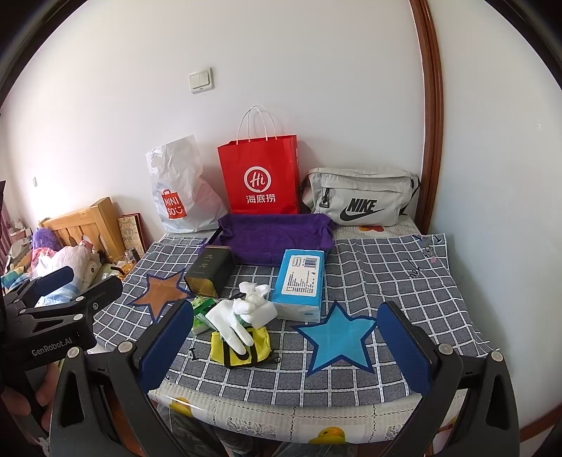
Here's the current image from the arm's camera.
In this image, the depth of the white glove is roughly 14 in.
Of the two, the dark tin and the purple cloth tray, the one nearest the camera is the dark tin.
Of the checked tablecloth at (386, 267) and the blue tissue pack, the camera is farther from the checked tablecloth.
